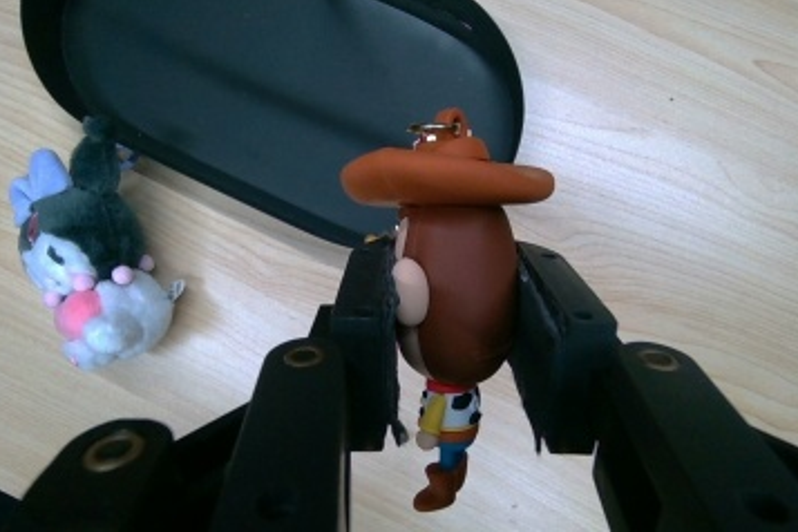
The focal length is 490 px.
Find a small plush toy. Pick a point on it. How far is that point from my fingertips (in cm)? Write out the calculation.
Where the fingertips would meet: at (450, 301), depth ~ 11.2 cm
Small plush toy: at (86, 258), depth ~ 24.7 cm
Forward = object depth - fingertip depth = 24.7 - 11.2 = 13.5 cm
Right of the fingertips ~ -17.6 cm
Down from the fingertips ~ -1.2 cm
Total distance = sqrt(forward**2 + right**2 + down**2) = sqrt(13.5**2 + (-17.6)**2 + (-1.2)**2) = 22.2 cm
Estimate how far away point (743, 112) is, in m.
0.28
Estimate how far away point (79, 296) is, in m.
0.25
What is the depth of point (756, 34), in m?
0.28
